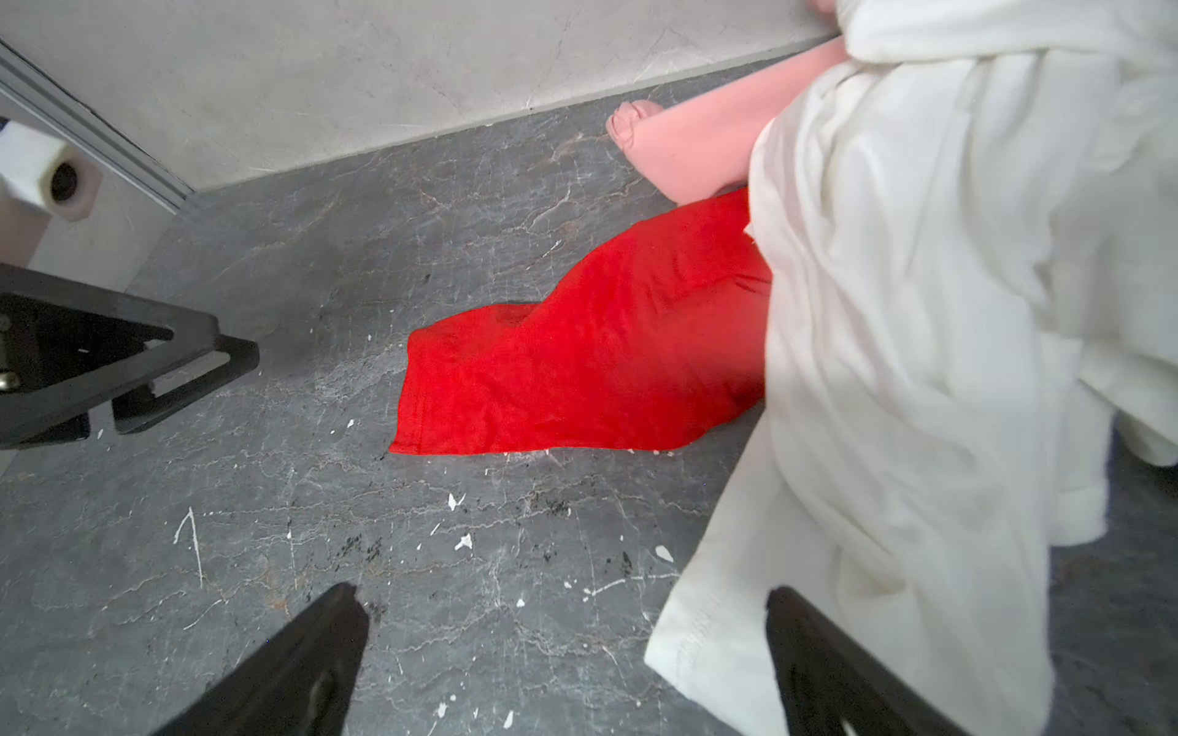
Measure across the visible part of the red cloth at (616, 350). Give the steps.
Real span ≈ 23.9 cm
Edge pixels: (396, 436), (769, 292)
Apparent span = sqrt((769 - 396)^2 + (436 - 292)^2) = 400 px
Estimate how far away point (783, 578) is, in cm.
16.0
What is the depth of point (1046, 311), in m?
0.12
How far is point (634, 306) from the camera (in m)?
0.22
